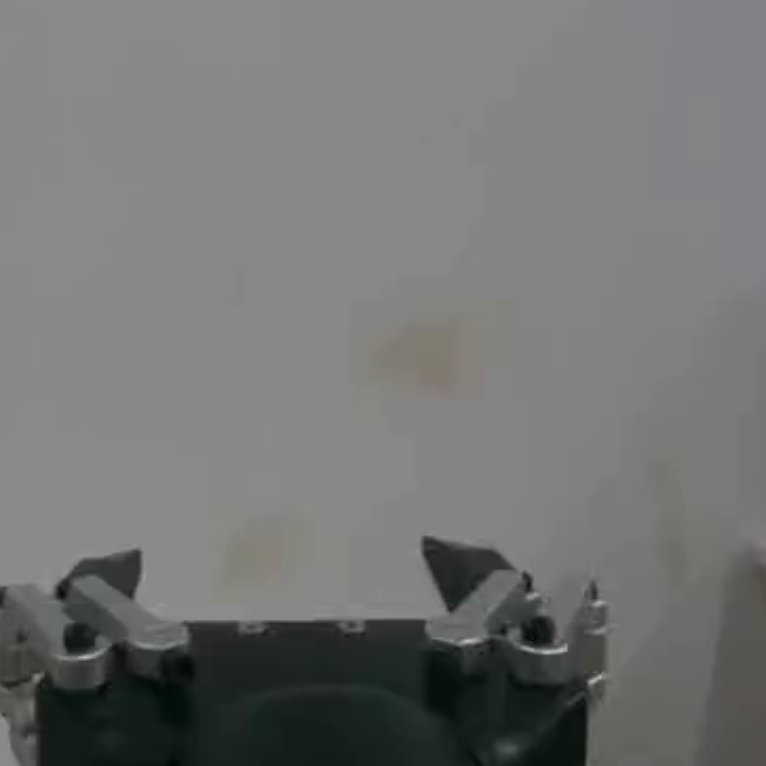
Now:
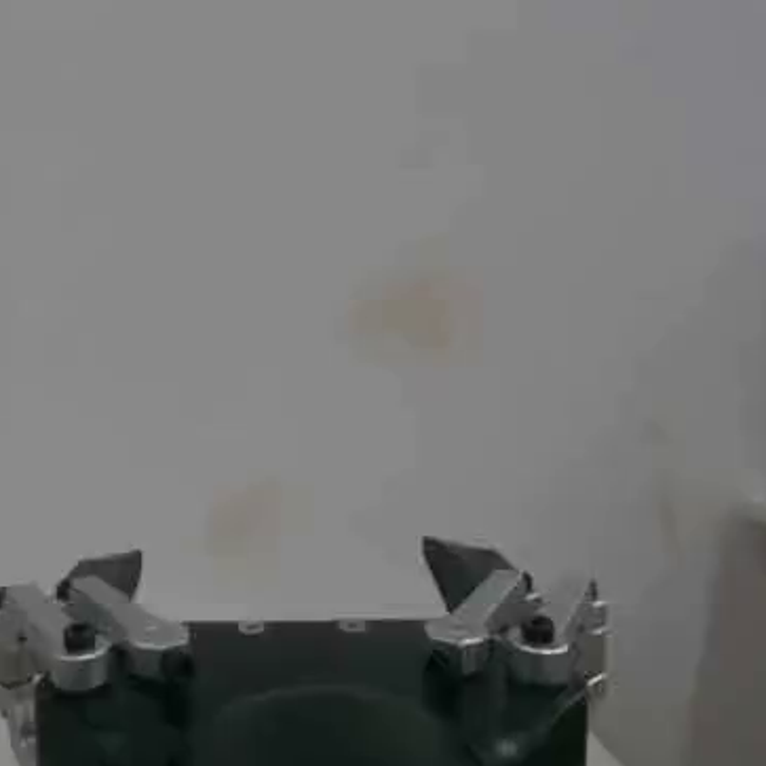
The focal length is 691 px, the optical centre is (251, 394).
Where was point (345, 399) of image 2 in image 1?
[356, 438]
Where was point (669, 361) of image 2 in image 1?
[675, 406]
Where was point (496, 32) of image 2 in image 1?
[509, 84]
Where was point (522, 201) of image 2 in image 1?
[532, 248]
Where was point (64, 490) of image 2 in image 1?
[79, 522]
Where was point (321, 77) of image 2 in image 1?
[338, 124]
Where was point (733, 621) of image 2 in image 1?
[737, 664]
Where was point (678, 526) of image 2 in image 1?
[683, 568]
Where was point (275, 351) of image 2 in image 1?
[288, 390]
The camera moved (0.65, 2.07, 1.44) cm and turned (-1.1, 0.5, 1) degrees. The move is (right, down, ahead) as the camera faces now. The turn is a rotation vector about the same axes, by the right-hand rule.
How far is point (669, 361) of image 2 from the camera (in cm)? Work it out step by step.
Same point in image 1: (675, 406)
Lens distortion: small
Without the rotation = (675, 406) rotated by (1.1, -0.5, -1) degrees = (667, 385)
Disparity in y = 385 - 361 = 24 px
Pixels from centre = 385 - 394 = -9 px
Depth = (focal length · move down - pixels from centre · move ahead) / disparity = (691 · 2.07 - (-9) · 1.44) / 24 = (1430.37 - (-12.96)) / 24 = 1443.33 / 24 = 60.1 cm
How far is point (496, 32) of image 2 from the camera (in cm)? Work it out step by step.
Same point in image 1: (509, 84)
Lens distortion: small
Without the rotation = (509, 84) rotated by (1.1, -0.5, -1) degrees = (499, 64)
Disparity in y = 64 - 32 = 32 px
Pixels from centre = 64 - 394 = -330 px
Depth = (focal length · move down - pixels from centre · move ahead) / disparity = (691 · 2.07 - (-330) · 1.44) / 32 = (1430.37 - (-475.2)) / 32 = 1905.57 / 32 = 59.5 cm
